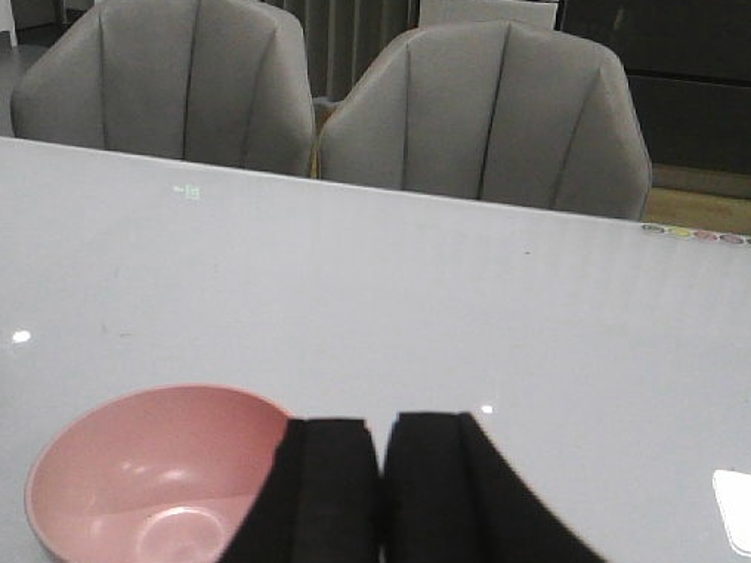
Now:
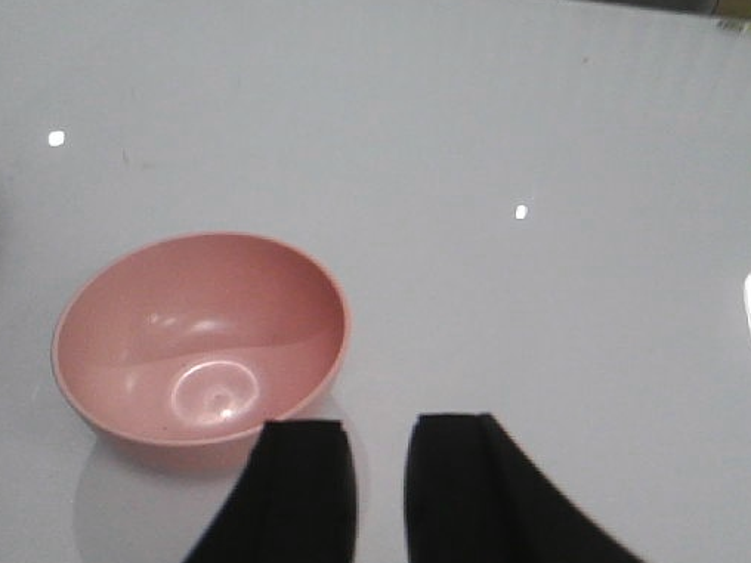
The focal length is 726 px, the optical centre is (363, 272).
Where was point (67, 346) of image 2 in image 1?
[41, 486]
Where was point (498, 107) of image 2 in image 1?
[452, 290]
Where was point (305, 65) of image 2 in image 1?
[276, 254]
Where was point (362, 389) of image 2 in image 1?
hidden
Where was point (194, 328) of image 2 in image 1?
[163, 477]
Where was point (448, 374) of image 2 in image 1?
hidden
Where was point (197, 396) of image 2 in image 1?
[162, 545]
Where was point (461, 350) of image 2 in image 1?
hidden
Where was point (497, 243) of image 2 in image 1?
[454, 405]
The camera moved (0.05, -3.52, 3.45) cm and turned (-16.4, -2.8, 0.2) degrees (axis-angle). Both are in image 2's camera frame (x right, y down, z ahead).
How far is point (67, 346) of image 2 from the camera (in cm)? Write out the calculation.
Same point in image 1: (41, 486)
Lens distortion: small
Corrected for the turn = (41, 486) rotated by (16.4, 2.8, -0.2) degrees = (95, 271)
Disparity in y = 271 - 346 = -75 px
Pixels from centre = 271 - 272 = -1 px
Depth = (focal length * move down - pixels from centre * move ahead) / disparity = (726 * (-3.52) - (-1) * 3.45) / (-75) = (-2555.52 - (-3.45)) / (-75) = -2552.07 / (-75) = 34.0 cm
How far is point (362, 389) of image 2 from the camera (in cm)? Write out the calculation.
Same point in image 1: hidden, so can't triangulate
Estimated depth ~ 38.6 cm
